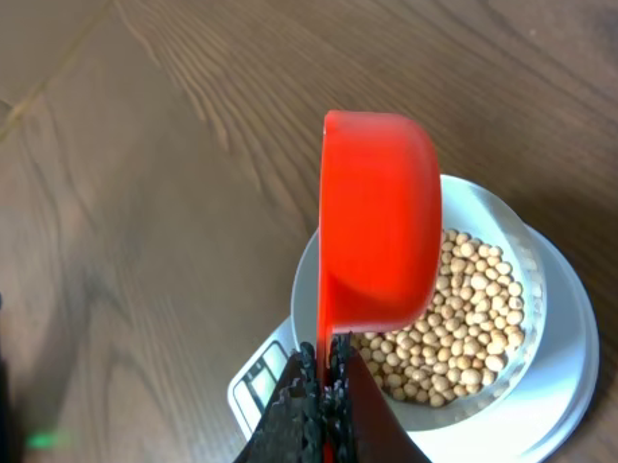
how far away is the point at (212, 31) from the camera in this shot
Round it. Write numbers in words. Fifty-three centimetres.
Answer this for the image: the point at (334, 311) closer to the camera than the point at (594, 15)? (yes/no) Yes.
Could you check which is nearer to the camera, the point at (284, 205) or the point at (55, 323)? The point at (284, 205).
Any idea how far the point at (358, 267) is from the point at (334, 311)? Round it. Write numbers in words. One centimetre.
